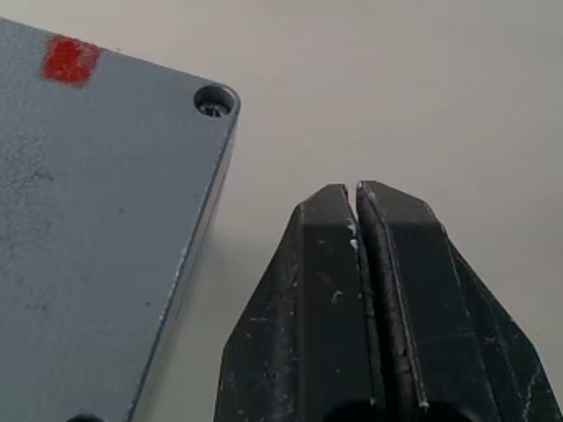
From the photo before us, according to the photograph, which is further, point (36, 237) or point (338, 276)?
point (36, 237)

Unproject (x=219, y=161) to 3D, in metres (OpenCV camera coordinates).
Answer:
(-0.011, -0.009, 0.114)

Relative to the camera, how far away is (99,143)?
0.110 meters

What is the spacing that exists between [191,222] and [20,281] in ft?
0.089

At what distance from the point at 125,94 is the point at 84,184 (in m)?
0.020

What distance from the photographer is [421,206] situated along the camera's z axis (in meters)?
0.083

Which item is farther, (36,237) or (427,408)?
(36,237)

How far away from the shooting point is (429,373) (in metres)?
0.061

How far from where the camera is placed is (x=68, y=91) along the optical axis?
0.374 ft

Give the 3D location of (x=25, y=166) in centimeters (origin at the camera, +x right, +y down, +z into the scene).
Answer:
(-4.2, -0.7, 10.6)

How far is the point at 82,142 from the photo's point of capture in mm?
110

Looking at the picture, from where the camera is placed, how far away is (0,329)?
0.308 ft

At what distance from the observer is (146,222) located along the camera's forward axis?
0.346 ft

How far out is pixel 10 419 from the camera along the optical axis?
0.089 meters

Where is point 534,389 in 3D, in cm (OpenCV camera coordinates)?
(2.4, 1.7, 6.3)

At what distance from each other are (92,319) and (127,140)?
0.032 meters

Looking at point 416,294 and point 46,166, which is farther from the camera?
point 46,166

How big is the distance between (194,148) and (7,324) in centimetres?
4.1

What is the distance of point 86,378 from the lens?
9.3 centimetres

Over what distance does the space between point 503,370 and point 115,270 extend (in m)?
0.060

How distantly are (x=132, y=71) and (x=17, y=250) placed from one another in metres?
0.039
